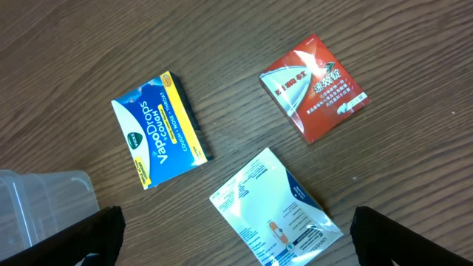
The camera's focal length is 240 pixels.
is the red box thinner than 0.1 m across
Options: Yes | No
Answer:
Yes
